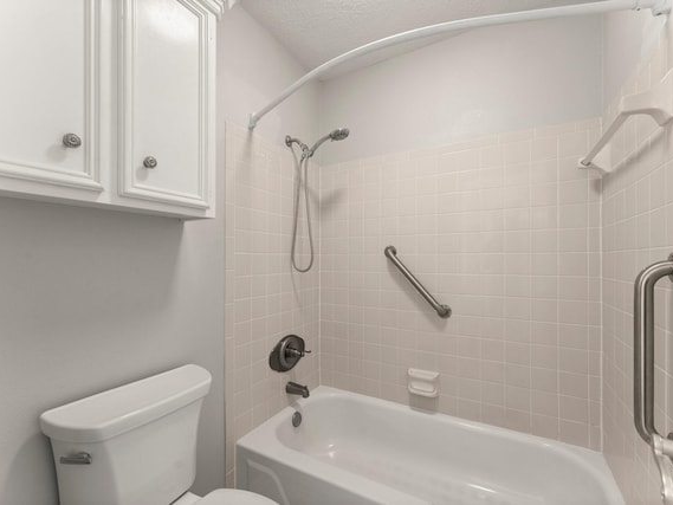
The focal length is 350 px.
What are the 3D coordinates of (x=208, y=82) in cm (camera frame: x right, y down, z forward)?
(-42, -55, 113)

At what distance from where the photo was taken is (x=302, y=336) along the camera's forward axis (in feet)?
6.52

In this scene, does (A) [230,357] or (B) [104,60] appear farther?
(A) [230,357]

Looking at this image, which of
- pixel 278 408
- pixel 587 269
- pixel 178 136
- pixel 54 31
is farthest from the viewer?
pixel 278 408

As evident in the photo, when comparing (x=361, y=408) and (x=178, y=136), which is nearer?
(x=178, y=136)

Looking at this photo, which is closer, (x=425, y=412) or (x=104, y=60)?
(x=104, y=60)

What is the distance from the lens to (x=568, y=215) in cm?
149

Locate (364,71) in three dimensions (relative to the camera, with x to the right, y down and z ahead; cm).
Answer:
(17, -105, 201)

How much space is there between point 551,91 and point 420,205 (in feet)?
2.46

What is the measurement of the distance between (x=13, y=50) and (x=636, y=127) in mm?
1685

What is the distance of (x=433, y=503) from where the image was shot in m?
1.53

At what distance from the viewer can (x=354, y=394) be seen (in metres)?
2.01

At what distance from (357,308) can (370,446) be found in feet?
2.44

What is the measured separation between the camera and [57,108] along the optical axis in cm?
80

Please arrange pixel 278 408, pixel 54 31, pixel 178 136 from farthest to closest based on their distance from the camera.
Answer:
pixel 278 408 > pixel 178 136 > pixel 54 31

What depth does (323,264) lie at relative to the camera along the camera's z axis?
6.98ft

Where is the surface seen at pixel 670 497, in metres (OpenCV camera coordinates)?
(0.70, 0.51, 0.72)

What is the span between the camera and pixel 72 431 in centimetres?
90

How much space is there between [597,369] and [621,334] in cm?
31

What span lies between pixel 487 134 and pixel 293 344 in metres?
1.43

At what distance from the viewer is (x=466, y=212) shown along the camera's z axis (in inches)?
66.9

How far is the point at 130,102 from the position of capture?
3.02ft

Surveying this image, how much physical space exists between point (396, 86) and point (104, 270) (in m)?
1.65
